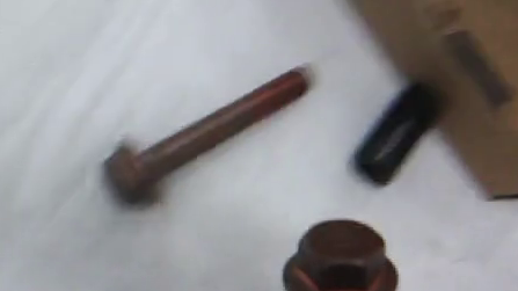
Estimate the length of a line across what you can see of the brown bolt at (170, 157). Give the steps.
Real span ≈ 7.1 cm
Opposite edges: (109, 184), (280, 110)
Apparent span = √((280 − 109)² + (184 − 110)²) = 186 px
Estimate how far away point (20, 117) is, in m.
0.185
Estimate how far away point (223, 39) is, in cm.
22.0
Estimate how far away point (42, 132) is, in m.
0.188
